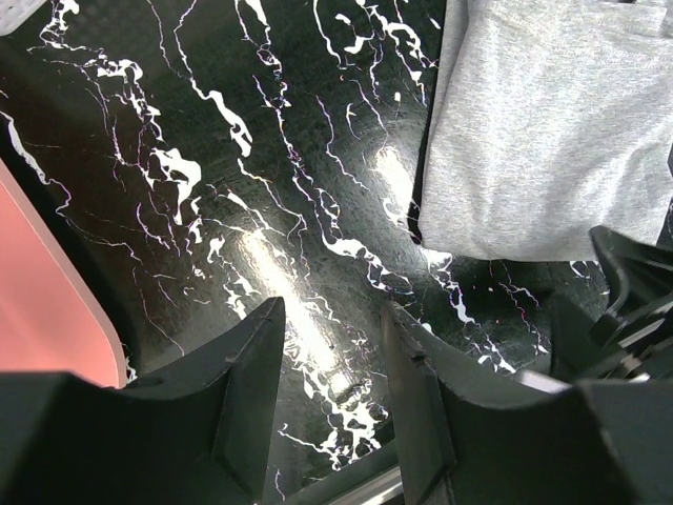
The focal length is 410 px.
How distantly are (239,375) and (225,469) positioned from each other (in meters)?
0.017

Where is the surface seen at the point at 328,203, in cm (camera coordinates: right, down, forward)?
(-0.7, -4.1, 32.3)

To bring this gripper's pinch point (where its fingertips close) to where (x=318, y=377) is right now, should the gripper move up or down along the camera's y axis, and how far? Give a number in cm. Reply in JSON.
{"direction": "down", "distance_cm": 8.4}

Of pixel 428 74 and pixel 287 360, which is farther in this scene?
pixel 287 360

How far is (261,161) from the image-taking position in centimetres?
31.3

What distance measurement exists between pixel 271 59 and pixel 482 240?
0.692 ft

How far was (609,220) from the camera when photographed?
31.4 centimetres

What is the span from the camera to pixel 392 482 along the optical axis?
0.383 metres

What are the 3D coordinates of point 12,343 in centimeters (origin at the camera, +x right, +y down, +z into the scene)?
(-23.6, 6.3, 29.3)

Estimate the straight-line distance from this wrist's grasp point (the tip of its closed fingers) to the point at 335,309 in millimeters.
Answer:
192

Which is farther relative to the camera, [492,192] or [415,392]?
[492,192]

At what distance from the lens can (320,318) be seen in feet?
1.115

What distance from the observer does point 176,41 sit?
0.958 feet

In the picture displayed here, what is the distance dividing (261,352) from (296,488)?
1.052ft

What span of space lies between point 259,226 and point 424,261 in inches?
5.38

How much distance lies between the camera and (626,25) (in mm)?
297

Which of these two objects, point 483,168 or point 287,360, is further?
point 287,360

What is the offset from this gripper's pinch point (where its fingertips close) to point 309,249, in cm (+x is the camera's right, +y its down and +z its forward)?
(-2.1, -2.4, 17.9)

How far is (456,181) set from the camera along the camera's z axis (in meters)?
0.309

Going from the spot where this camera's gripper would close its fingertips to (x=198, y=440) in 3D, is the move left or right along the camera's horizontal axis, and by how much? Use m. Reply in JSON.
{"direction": "left", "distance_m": 0.019}

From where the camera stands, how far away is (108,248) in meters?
0.314

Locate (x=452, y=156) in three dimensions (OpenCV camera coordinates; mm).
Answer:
(85, -74, 303)

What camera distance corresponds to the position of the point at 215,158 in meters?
0.309

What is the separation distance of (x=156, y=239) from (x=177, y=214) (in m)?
0.026

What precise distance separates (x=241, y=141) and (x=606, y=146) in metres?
0.273
